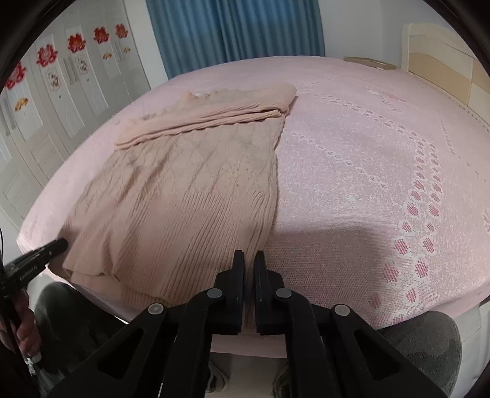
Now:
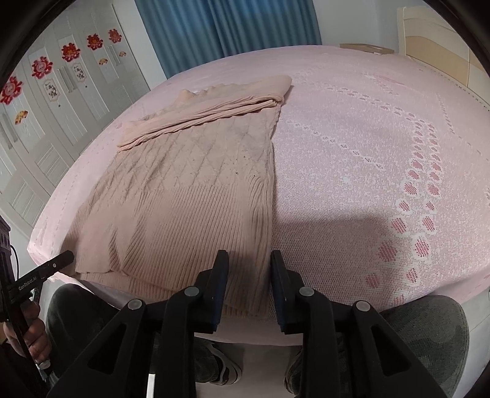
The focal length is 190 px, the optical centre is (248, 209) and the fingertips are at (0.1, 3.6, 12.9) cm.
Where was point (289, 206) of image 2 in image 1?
[294, 223]
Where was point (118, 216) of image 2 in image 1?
[113, 217]
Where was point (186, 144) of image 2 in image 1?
[187, 148]
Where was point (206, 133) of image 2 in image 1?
[208, 139]
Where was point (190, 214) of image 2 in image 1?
[187, 222]
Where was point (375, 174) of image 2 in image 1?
[379, 193]
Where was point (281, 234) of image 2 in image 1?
[286, 250]
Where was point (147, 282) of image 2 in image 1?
[137, 289]
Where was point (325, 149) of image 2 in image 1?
[330, 164]
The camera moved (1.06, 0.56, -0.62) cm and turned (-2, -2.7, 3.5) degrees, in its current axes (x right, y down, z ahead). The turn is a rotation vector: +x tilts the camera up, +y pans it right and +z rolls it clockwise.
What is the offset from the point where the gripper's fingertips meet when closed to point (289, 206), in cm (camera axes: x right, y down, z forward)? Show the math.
Match in image 1: (294, 223)
Lens distortion: small
With the camera's turn undone = (294, 223) rotated by (2, 2.7, -3.5) degrees = (304, 213)
Shift in x = 304 - 289 = 15 px
Pixels from centre = 304 - 248 = 56 px
Depth = (focal length * move right - pixels from centre * move ahead) / shift = (190 * 1.06 - 56 * (-0.62)) / 15 = (201.4 - (-34.72)) / 15 = 236.12 / 15 = 15.7 cm
Right of the camera = (x - centre x) * depth / focal length = (289 - 248) * 15.7 / 190 = 3.4 cm
Down from the camera = (y - centre y) * depth / focal length = (206 - 209) * 15.7 / 190 = -0.2 cm
From the fingertips = (right, down, depth) - fingertips = (3.4, -0.2, 15.7) - (0.1, 3.6, 12.9) = (3.3, -3.8, 2.8) cm
Would the fingertips close on that exact spot? no
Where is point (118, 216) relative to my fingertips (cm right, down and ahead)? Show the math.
Match in image 1: (113, 217)
Lens distortion: too large to triangulate
Depth ~ 19.7 cm
Right of the camera ~ -16.2 cm
Down from the camera ~ 0.9 cm
From the fingertips = (right, down, depth) - fingertips = (-16.2, 0.9, 19.7) - (0.1, 3.6, 12.9) = (-16.3, -2.7, 6.8) cm
Would the fingertips close on that exact spot? no
